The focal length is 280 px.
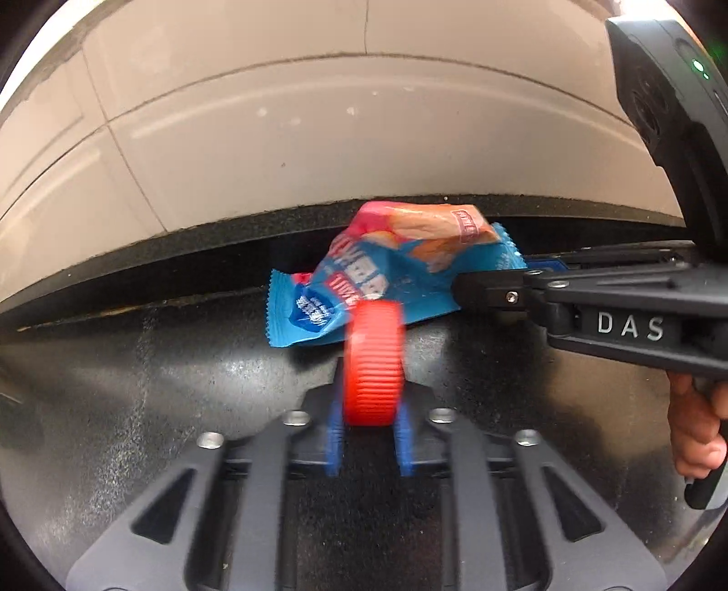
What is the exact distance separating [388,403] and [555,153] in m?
0.15

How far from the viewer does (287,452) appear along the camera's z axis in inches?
2.49

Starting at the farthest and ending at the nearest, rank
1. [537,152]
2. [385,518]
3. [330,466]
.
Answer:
[537,152], [385,518], [330,466]

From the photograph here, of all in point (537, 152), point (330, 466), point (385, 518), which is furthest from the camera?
point (537, 152)

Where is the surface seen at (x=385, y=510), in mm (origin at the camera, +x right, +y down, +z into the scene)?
(9, 94, 95)

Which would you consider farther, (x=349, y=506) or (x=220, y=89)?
(x=349, y=506)

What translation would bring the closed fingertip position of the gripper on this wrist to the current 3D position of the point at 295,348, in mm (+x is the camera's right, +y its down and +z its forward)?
(-34, -9, 3)

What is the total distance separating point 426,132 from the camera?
0.340 feet

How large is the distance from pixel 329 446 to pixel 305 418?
0.038ft

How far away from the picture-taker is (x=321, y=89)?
8.1 cm

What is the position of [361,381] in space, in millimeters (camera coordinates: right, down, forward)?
(-1, 28, 89)

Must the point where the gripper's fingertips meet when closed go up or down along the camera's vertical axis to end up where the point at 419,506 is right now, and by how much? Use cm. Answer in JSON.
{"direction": "down", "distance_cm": 5.8}

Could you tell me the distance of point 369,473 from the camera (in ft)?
0.34

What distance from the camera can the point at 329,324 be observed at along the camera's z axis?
0.12 meters

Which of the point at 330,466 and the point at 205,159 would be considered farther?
the point at 205,159

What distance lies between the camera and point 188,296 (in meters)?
0.14

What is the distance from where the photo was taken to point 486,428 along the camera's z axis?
0.372 ft

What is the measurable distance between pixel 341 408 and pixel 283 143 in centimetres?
10.2

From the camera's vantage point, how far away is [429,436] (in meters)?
0.07

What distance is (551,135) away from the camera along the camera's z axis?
0.339ft

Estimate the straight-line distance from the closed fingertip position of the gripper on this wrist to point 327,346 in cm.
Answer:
2.1

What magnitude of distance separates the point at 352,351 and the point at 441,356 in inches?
2.36

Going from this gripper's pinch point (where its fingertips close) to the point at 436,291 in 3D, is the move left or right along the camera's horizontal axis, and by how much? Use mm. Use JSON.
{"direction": "right", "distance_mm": 35}

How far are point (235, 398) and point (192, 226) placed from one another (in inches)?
3.56

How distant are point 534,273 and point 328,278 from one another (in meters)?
0.09

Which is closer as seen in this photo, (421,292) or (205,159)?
(205,159)

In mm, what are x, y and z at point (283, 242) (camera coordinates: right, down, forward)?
(-39, -25, 127)
